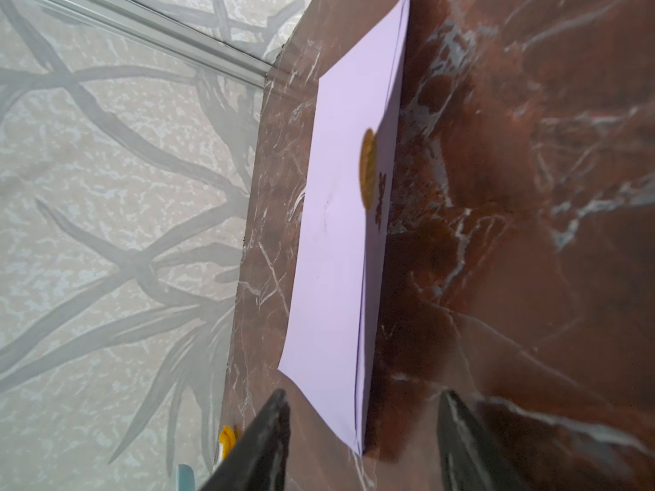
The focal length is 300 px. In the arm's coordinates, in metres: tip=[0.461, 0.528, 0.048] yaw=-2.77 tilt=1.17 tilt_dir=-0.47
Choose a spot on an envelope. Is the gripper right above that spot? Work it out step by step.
Envelope: pixel (327, 352)
Spot straight below the gripper: (435, 391)
Gap right in the image ~ -0.078 m
Gap up in the image ~ 0.009 m
Image right, in the arm's axes = (cos(yaw), sin(yaw)) = (cos(-2.77), sin(-2.77)) = (-0.932, -0.363)
Image up, in the arm's axes = (-sin(yaw), cos(yaw)) = (0.363, -0.932)
Move = gap right * image right + gap up * image up = -0.078 * (-0.932, -0.363) + 0.009 * (0.363, -0.932) = (0.076, 0.020) m
Goal = tip + move = (0.461, 0.528) + (0.076, 0.020) = (0.537, 0.548) m
Length of the move = sqrt(0.076**2 + 0.020**2) = 0.079 m
Lined up (within 0.02 m)? 0.079 >= 0.02, so no
